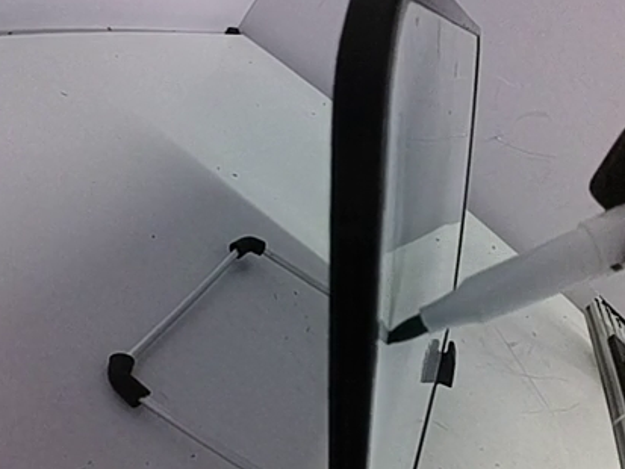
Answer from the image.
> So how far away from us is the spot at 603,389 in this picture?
Approx. 53.6 centimetres.
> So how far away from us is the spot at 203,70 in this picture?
Approx. 57.3 centimetres.
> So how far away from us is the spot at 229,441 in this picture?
Approx. 22.5 centimetres.
